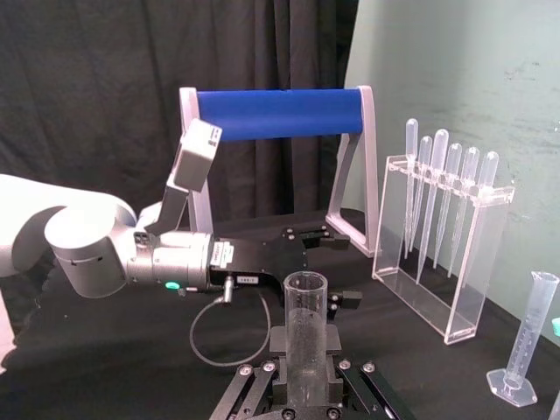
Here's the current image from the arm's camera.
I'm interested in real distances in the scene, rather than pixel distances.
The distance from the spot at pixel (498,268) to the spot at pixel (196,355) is 69.1 centimetres.
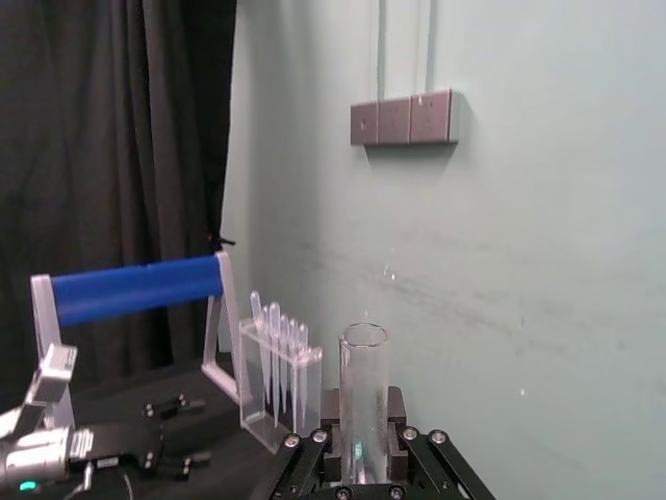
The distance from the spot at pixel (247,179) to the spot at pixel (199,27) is 46.2 centimetres.
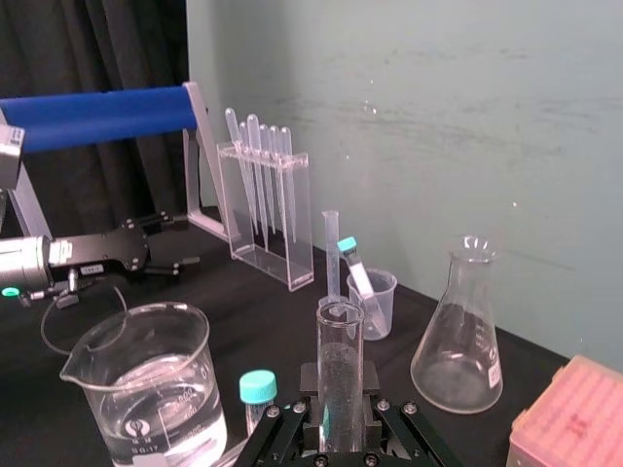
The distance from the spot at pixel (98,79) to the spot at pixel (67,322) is 69.3 centimetres.
